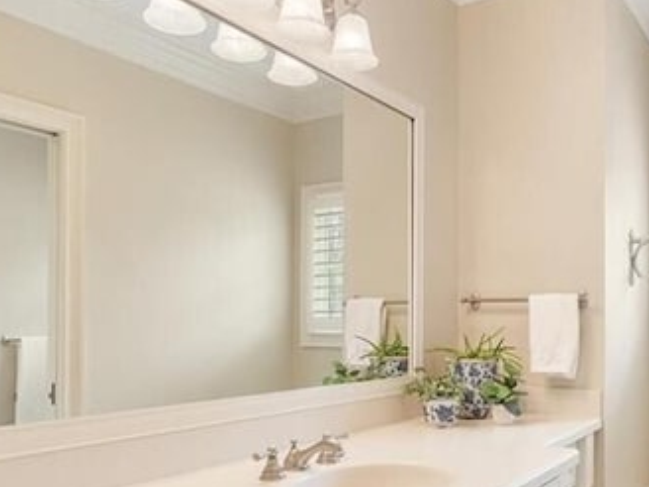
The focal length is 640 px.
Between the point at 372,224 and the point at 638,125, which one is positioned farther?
the point at 638,125

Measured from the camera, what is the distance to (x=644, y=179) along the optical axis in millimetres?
2697

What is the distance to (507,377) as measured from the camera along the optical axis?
214 cm

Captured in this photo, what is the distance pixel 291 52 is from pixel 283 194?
39cm

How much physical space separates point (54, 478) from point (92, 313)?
1.06ft

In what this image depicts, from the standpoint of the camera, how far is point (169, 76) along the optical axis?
5.21ft

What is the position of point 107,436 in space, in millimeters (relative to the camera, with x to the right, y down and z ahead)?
(-428, 392, 1329)

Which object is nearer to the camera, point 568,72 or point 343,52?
point 343,52

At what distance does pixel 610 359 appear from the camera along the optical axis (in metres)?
2.19

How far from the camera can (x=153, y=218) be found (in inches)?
59.4

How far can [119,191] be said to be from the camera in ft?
4.75

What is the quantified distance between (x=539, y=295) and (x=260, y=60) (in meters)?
1.24

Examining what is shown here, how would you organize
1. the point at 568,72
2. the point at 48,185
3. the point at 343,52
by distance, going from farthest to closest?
the point at 568,72
the point at 343,52
the point at 48,185

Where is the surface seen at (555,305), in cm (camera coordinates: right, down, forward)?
(83, 22, 219)

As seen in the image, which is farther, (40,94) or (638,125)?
(638,125)

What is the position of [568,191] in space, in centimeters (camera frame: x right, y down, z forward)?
(90, -19, 228)

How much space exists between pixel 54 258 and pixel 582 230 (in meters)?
1.71

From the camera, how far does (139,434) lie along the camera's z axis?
4.53 ft

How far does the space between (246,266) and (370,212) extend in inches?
21.5

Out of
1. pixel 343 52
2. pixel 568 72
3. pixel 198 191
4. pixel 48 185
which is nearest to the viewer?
pixel 48 185

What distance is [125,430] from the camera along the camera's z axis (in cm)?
136

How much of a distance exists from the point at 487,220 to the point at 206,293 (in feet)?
4.20

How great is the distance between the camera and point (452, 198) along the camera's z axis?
2.54 metres
